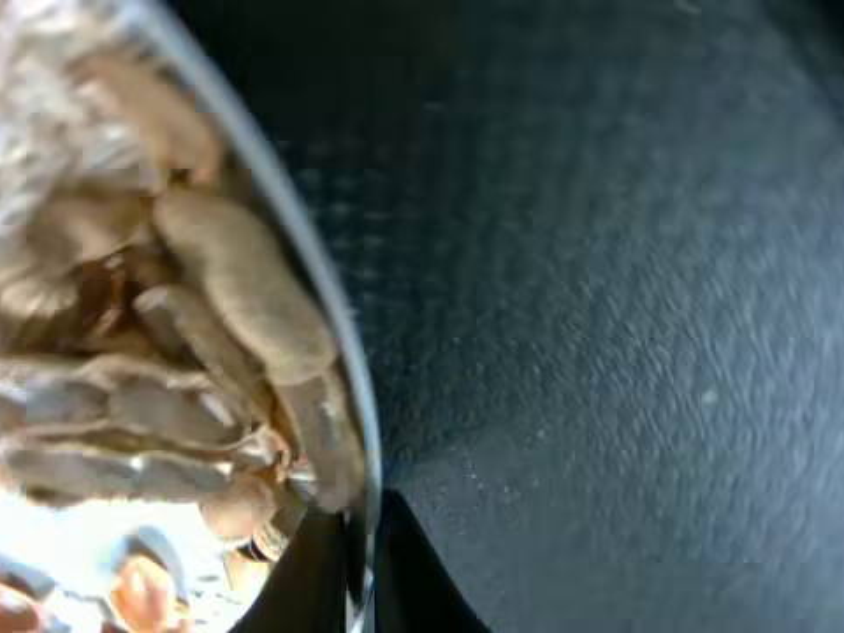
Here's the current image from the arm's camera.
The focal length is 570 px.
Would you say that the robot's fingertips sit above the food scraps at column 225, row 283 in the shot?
No.
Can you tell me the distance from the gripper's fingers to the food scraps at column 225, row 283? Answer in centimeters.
4.5 cm.
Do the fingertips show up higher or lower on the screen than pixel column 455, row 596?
Higher.
